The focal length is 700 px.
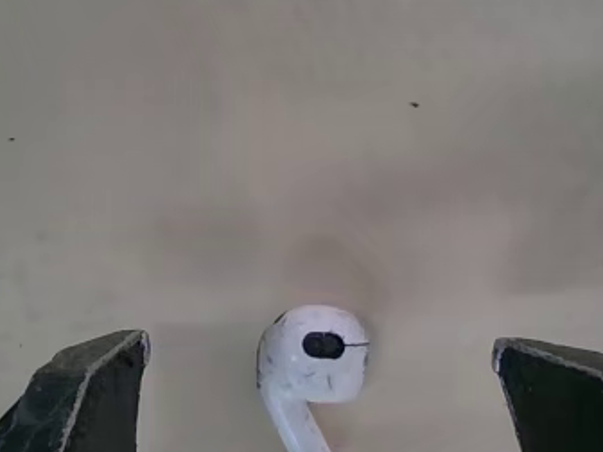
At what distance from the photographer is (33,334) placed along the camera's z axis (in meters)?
0.11

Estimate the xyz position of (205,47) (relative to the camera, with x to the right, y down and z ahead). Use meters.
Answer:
(-0.013, -0.025, 0.100)

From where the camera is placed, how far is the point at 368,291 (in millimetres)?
106

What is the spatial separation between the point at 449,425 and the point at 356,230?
0.03 metres

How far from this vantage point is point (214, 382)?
10.9 centimetres

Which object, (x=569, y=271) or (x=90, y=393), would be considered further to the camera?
(x=569, y=271)

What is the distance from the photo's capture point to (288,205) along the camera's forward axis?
4.09 inches

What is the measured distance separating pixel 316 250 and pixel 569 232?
1.47 inches

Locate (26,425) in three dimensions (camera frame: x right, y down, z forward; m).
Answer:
(-0.028, 0.021, 0.070)

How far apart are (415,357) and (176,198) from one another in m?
0.04

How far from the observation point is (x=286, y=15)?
99 mm

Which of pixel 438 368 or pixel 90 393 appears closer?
pixel 90 393

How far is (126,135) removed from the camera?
102 millimetres

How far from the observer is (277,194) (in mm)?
104

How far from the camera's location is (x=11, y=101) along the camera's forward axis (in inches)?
3.99

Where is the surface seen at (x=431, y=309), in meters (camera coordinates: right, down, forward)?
(0.020, 0.013, 0.106)

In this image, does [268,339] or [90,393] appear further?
[268,339]

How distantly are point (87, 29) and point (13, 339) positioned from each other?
1.92 inches

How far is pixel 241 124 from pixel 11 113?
3.3 cm

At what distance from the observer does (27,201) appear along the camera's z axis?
104mm
